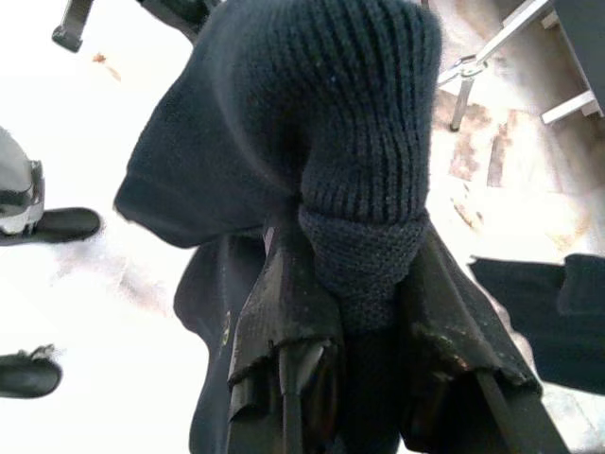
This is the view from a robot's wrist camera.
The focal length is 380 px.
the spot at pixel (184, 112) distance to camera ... 11 centimetres
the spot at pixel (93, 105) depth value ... 82 centimetres
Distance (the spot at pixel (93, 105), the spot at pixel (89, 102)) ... 1 centimetre
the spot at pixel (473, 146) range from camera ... 113 centimetres
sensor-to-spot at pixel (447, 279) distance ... 6 centimetres
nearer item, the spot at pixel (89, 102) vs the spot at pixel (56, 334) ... The spot at pixel (56, 334)
